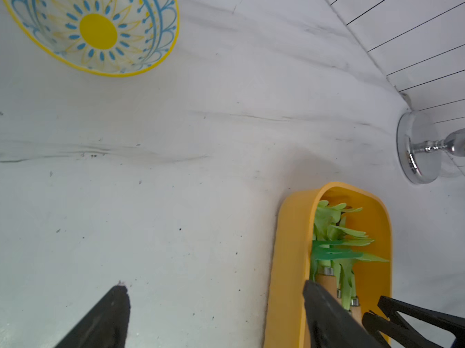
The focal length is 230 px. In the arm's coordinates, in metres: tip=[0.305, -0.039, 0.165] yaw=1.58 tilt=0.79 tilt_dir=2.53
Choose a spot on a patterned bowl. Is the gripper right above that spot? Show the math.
Patterned bowl: at (86, 16)
Going straight down, the gripper lands at: (129, 238)
Offset right in the image ≈ -0.050 m
Offset up in the image ≈ 0.191 m
Image right, in the arm's axes = (cos(yaw), sin(yaw)) = (cos(1.58), sin(1.58)) = (-0.009, 1.000)
Image up, in the arm's axes = (-sin(yaw), cos(yaw)) = (-1.000, -0.009)
Move = offset right × image right + offset up × image up = -0.050 × (-0.009, 1.000) + 0.191 × (-1.000, -0.009) = (-0.191, -0.052) m
Target = tip + move = (0.305, -0.039) + (-0.191, -0.052) = (0.114, -0.091) m
Distance to move = √((-0.191)² + (-0.052)²) = 0.198 m
Lined up (within 0.02 m)? 0.198 ≥ 0.02, so no
